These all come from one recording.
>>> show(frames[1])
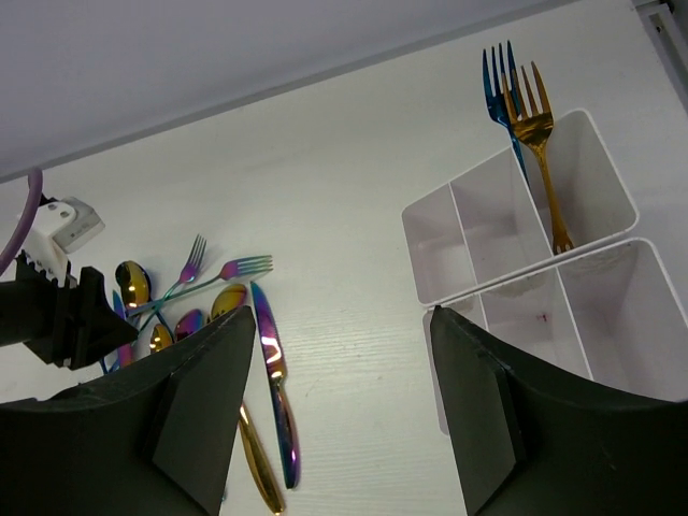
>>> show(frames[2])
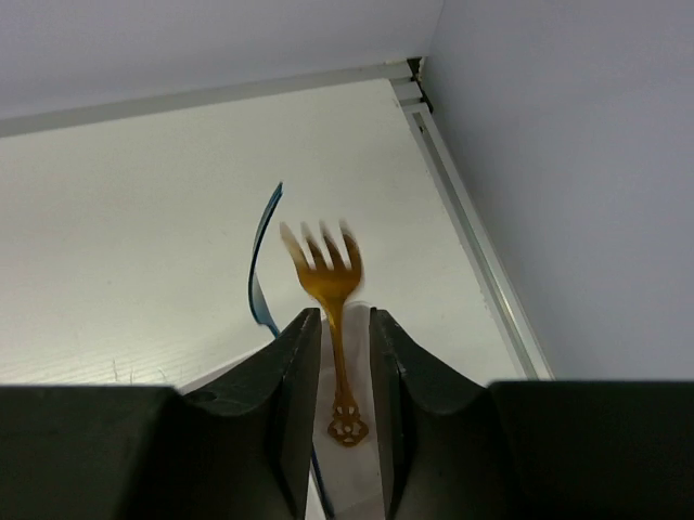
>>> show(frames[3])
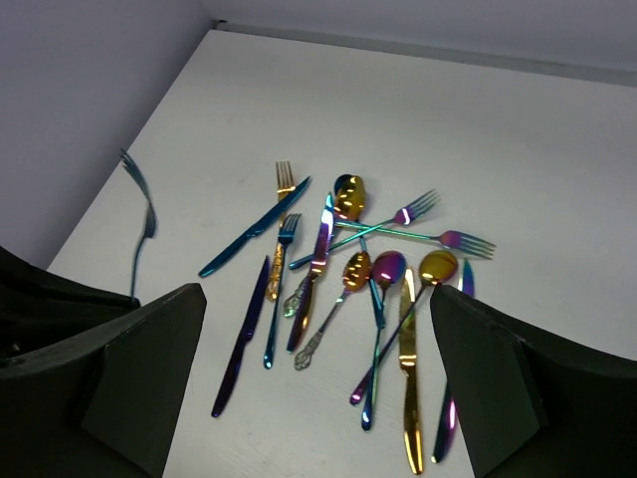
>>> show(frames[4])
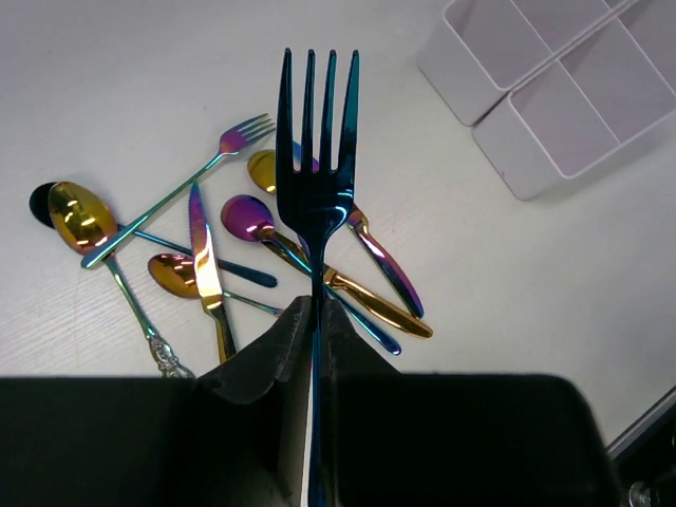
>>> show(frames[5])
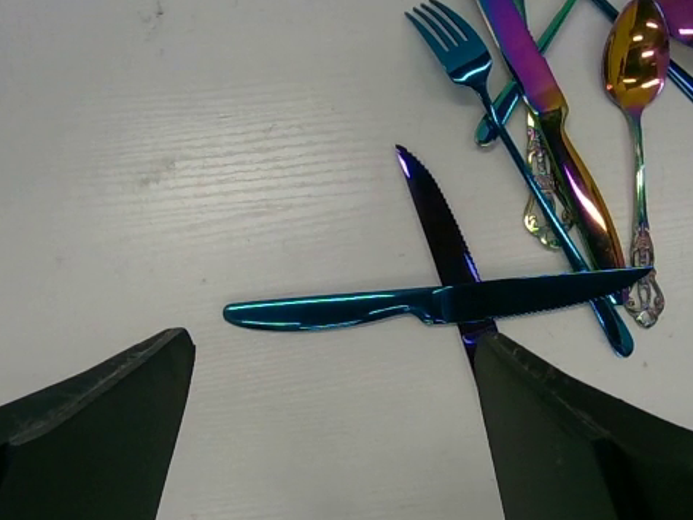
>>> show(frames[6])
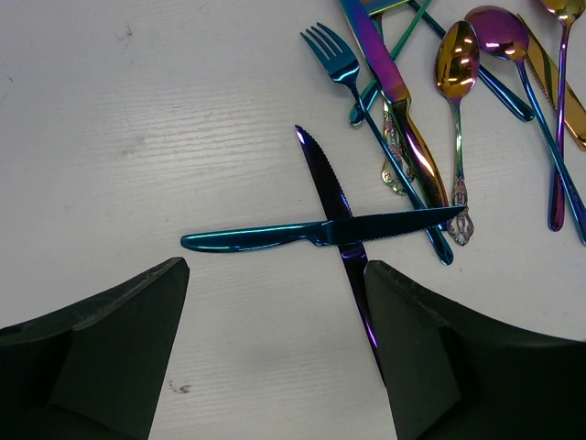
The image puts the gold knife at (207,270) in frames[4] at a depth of 0.354 m.
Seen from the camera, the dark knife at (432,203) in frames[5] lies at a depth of 0.293 m.
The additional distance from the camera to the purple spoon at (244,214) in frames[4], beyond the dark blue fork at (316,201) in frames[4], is 0.231 m.
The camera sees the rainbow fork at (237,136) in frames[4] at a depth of 0.373 m.
